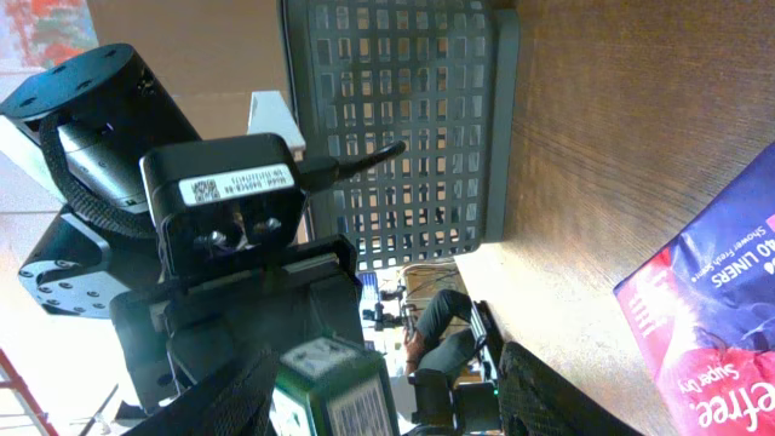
How far forward must the end effector still travel before its fingertips come level with the purple-and-red box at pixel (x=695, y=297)? Answer in a sentence.
=> Along where the gripper points, the separation between its tips and the purple-and-red box is 6.4 cm.
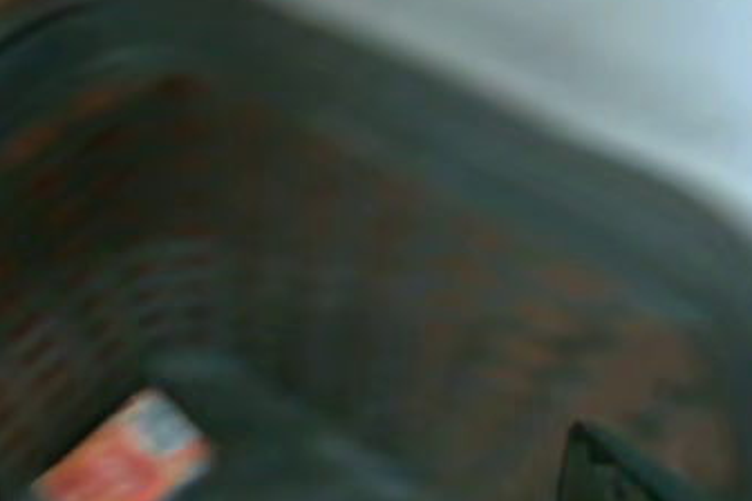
How far forward must the end effector still travel before its fingertips come level with the grey basket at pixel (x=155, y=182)? Answer in a sentence.
=> Along where the gripper points, the separation between its tips and the grey basket is 23.7 cm.
